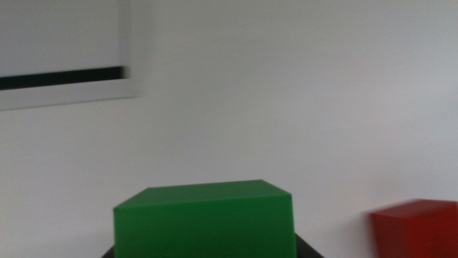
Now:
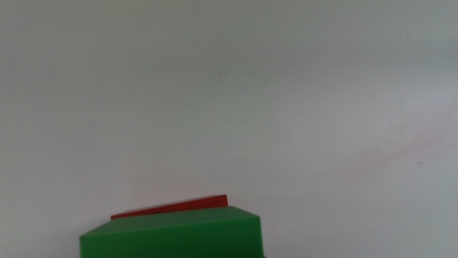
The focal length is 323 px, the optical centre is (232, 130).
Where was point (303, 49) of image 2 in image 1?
out of view
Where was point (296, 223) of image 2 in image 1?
out of view
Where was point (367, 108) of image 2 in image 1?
out of view
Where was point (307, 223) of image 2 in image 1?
out of view
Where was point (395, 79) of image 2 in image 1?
out of view
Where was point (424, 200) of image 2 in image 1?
out of view
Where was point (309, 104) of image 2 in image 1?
out of view
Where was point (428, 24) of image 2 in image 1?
out of view
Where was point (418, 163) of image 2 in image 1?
out of view
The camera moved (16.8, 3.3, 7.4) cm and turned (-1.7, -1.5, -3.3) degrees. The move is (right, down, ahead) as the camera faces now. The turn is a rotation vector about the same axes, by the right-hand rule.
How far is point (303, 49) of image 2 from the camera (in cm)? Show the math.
Same point in image 1: out of view, so can't triangulate
Depth by eye ≈ 18.4 cm
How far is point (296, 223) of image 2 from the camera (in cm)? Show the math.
Same point in image 1: out of view, so can't triangulate
Depth by eye ≈ 18.3 cm
